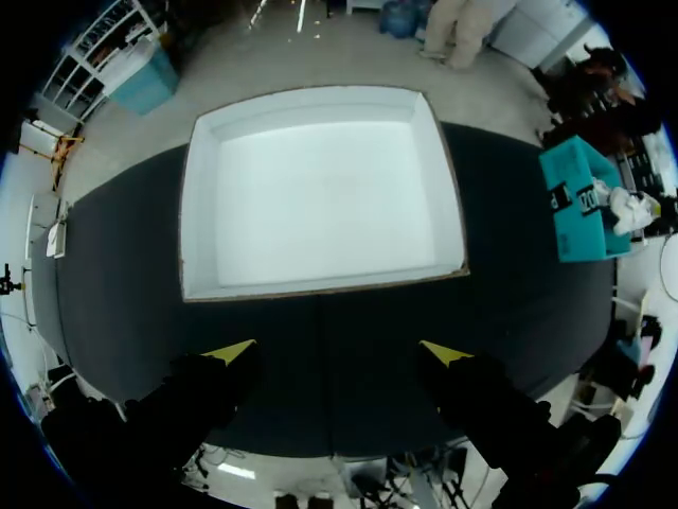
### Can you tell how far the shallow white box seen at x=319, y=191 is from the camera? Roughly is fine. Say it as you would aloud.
Fourteen inches.

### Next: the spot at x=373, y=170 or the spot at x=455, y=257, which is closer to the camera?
The spot at x=455, y=257.

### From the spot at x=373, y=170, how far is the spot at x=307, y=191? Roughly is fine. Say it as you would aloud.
Five inches.

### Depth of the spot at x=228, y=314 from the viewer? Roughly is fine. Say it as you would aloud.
Fourteen inches.

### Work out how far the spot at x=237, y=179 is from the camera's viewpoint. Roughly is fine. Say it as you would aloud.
Fourteen inches.

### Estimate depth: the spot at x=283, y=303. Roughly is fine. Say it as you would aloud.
Fourteen inches.

